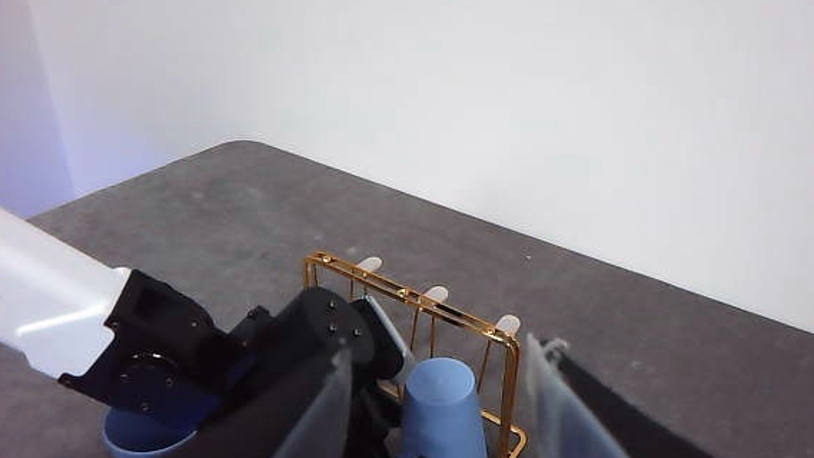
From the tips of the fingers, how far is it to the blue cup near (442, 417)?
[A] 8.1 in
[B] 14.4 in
[B] 14.4 in
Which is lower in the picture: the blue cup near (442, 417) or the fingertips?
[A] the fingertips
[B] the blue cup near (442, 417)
[B] the blue cup near (442, 417)
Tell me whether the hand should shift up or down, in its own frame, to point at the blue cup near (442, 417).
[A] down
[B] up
[A] down
